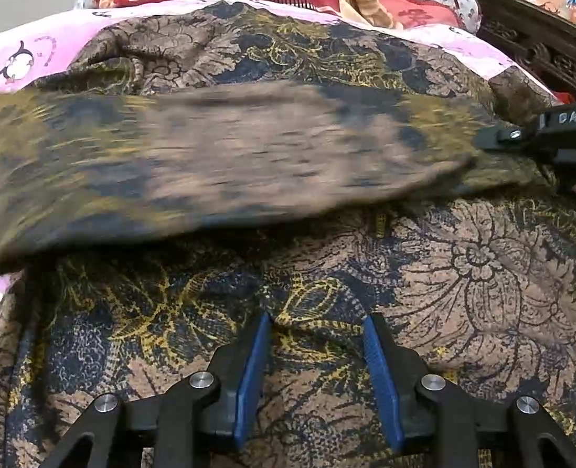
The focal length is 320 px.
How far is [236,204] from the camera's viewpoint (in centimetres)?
13.5

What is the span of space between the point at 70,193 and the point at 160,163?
48 mm

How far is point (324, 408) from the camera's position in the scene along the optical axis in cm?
9.4

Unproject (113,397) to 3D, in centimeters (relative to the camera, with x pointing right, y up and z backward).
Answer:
(-4.7, -4.2, -6.8)

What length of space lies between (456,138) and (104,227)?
0.723 ft

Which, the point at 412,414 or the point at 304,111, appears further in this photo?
the point at 304,111

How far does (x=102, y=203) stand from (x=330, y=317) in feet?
0.349

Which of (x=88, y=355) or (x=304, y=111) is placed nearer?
(x=88, y=355)

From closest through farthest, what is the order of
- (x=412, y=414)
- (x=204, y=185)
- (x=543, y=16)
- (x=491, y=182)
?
(x=412, y=414) < (x=204, y=185) < (x=491, y=182) < (x=543, y=16)

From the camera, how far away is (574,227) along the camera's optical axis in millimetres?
176

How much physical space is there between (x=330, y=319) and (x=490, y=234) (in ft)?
0.380

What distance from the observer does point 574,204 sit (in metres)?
0.195

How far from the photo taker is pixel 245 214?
130mm

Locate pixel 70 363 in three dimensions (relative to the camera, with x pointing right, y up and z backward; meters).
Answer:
(-0.080, -0.046, -0.091)

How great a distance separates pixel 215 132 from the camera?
0.564 ft

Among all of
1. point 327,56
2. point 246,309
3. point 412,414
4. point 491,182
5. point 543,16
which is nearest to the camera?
point 412,414

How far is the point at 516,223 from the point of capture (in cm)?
17.4

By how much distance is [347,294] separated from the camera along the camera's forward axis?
0.123m

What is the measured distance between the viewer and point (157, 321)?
0.110m

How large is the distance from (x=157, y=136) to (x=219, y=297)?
9.8 cm

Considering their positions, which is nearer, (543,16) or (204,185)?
(204,185)

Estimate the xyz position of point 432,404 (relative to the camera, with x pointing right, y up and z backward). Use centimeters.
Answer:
(3.5, -4.2, -6.5)
